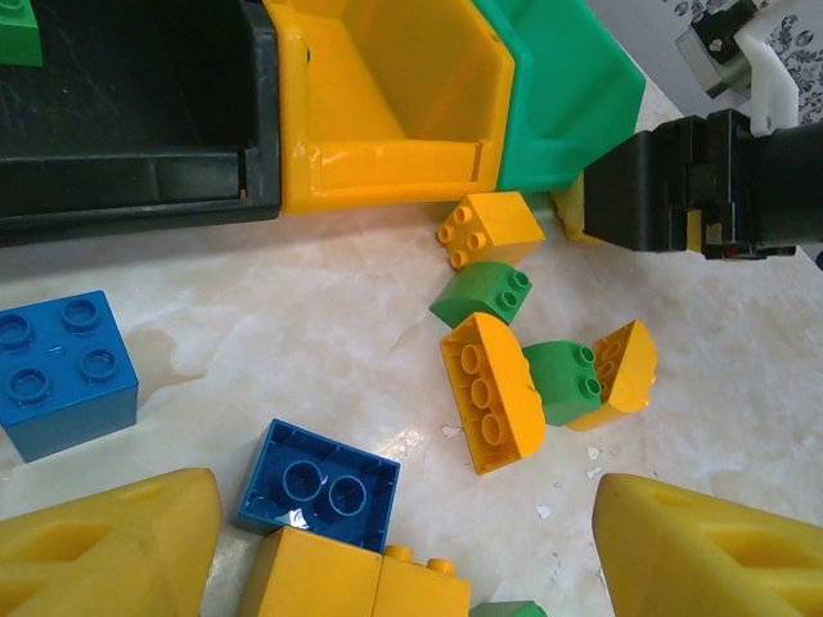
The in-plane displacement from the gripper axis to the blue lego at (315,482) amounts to 30 mm to the left and 51 mm down.
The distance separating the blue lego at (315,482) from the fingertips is 81 mm.
